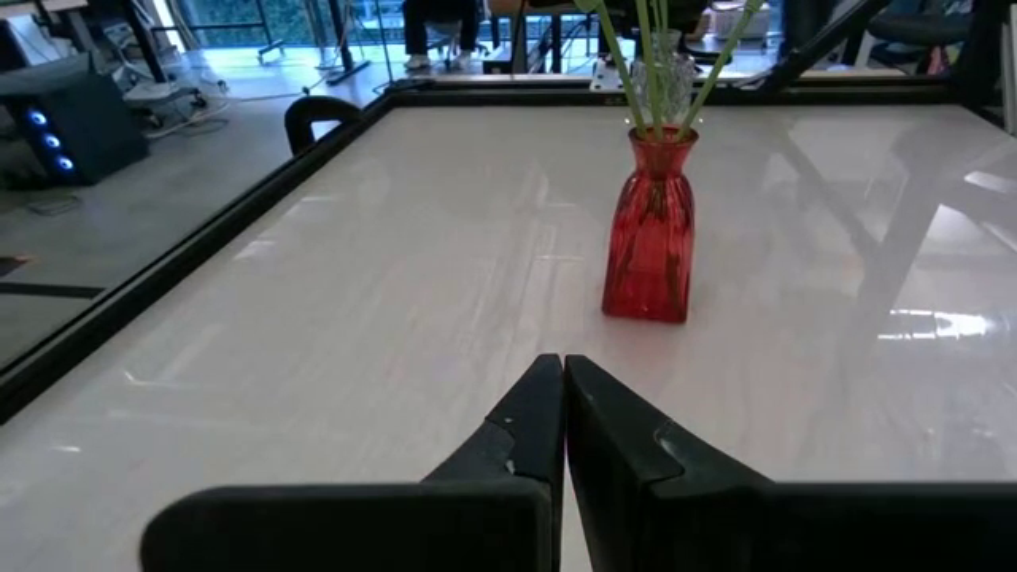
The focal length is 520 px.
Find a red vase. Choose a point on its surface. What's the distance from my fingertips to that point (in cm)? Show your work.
Where the fingertips would meet: at (561, 380), depth ≈ 11.0 cm
Red vase: at (655, 213), depth ≈ 28.9 cm
Ahead = object depth - fingertip depth = 28.9 - 11.0 = 17.9 cm
Right of the fingertips ≈ 7.0 cm
Down from the fingertips ≈ -6.2 cm
Straight-line distance = √(ahead² + right² + down²) = √(17.9² + 7.0² + (-6.2)²) = 20.2 cm
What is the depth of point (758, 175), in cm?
48.3
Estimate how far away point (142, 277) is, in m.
0.371
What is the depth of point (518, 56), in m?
1.862
